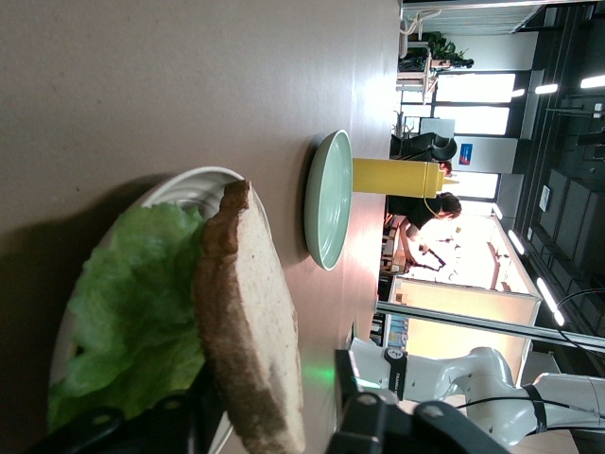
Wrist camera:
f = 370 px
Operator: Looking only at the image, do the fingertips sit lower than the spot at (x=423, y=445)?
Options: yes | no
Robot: no
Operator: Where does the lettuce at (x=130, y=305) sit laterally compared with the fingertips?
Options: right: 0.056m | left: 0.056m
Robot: left: 0.056m
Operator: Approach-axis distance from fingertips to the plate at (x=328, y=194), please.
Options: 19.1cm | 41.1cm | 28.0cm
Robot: 41.1cm
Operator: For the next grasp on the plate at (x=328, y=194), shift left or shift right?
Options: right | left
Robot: right
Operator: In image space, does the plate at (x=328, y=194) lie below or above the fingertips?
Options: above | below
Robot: above
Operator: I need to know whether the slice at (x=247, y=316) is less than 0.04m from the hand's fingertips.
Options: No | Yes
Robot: No
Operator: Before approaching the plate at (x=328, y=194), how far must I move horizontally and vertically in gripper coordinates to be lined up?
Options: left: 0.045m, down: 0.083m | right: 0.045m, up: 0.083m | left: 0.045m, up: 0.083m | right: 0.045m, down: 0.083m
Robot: right: 0.045m, up: 0.083m
